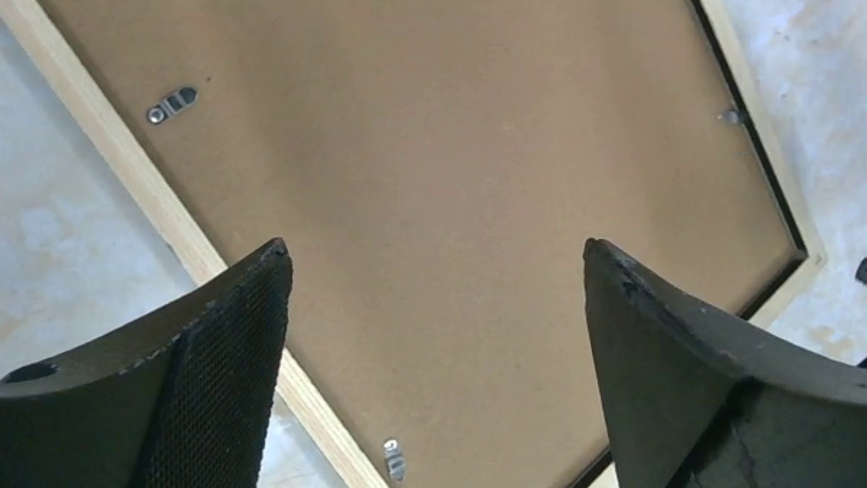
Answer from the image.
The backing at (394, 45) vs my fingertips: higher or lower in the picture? Higher.
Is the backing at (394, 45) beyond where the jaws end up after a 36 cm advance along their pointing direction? No.
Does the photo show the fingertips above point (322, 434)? Yes.
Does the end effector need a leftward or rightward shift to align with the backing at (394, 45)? Left.
